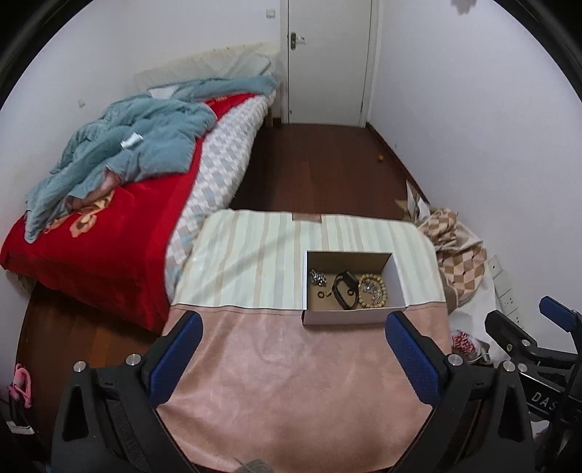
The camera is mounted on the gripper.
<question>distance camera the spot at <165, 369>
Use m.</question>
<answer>About 0.07m</answer>
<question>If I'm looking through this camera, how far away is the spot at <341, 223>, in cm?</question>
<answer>About 56cm</answer>
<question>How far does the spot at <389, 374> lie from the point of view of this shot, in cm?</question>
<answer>About 33cm</answer>
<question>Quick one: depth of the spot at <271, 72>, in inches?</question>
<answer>About 63in</answer>
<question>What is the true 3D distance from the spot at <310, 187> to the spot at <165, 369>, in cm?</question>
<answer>About 142cm</answer>
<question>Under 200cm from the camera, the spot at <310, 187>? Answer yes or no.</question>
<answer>Yes</answer>
